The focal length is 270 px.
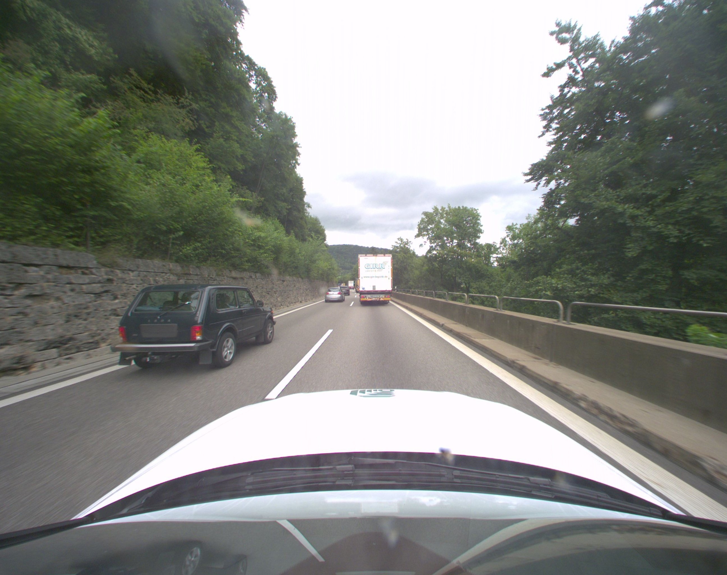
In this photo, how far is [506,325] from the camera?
664 cm

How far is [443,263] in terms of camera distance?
32.9 m

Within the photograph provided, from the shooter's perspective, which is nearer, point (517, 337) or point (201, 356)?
point (201, 356)

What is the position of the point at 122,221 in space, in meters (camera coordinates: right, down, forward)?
(-7.07, -1.81, 7.81)

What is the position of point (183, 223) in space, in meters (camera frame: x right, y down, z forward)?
(-6.46, -2.15, 9.50)

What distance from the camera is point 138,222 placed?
7.97 metres

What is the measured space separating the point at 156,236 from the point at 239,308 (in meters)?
5.37

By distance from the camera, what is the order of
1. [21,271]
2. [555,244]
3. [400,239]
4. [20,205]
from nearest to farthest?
[21,271] → [20,205] → [555,244] → [400,239]

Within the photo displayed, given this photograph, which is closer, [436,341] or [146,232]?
[436,341]

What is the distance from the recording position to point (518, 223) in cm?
3968

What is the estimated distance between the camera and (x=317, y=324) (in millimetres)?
11254

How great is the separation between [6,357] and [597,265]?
17.7m

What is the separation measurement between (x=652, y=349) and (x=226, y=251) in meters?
14.0

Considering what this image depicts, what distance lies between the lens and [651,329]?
862 centimetres

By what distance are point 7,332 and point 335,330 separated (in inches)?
274

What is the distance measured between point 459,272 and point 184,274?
81.0ft

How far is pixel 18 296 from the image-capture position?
4.87 meters

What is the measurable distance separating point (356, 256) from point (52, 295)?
617 inches

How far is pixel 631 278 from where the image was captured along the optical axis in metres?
11.5

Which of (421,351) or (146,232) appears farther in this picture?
(146,232)

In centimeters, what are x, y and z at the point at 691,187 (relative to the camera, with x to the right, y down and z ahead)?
(1016, -304, 857)

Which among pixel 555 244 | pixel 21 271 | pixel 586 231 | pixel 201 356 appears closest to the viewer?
pixel 201 356

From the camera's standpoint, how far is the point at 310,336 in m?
8.39
